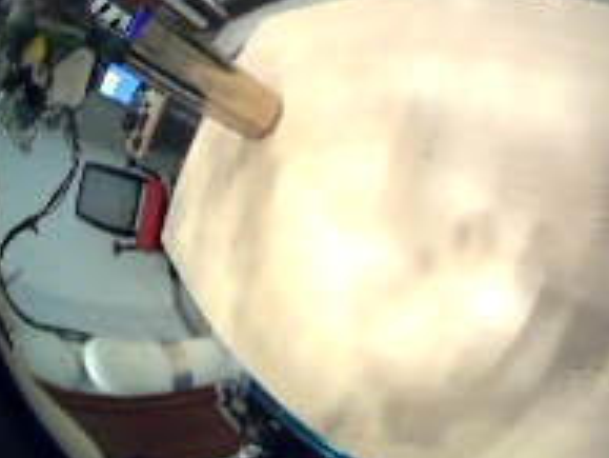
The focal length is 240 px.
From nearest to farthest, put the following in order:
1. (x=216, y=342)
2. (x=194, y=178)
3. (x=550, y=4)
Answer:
(x=550, y=4)
(x=216, y=342)
(x=194, y=178)

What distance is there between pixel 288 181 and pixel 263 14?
2990mm

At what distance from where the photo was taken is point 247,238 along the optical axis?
437 millimetres

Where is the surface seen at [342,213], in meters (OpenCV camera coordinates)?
(0.048, -0.020, 0.310)

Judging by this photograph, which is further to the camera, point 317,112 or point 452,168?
point 317,112

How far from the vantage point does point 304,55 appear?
0.418 meters

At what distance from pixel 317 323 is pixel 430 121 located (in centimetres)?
30.2

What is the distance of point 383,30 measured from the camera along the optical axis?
29.7cm

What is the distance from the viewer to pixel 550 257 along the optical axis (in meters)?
0.147

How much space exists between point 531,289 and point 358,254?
0.197 meters

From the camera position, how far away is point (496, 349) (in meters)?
0.178

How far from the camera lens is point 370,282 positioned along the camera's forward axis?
10.86 inches

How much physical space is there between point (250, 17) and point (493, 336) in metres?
3.615

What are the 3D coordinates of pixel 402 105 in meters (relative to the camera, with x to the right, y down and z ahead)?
(0.122, -0.161, 0.264)

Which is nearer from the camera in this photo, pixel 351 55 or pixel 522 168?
pixel 522 168

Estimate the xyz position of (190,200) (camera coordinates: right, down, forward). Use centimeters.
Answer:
(-29.8, -6.0, 62.1)

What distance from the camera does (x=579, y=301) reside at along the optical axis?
12.5 centimetres

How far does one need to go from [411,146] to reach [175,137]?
2.387m

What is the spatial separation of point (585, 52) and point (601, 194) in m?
0.196

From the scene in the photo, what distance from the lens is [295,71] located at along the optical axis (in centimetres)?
42.6

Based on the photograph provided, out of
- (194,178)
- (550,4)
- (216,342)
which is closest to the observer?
(550,4)

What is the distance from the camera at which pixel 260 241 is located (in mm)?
413
